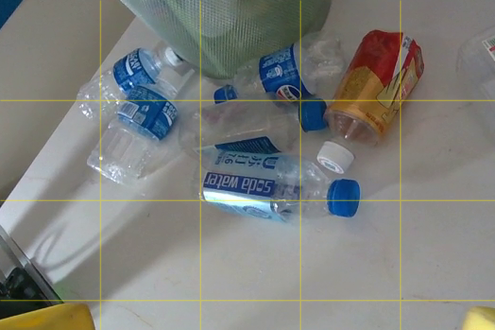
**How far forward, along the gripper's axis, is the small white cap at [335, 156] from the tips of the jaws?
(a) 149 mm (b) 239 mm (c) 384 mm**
(b)

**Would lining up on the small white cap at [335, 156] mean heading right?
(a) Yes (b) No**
(a)

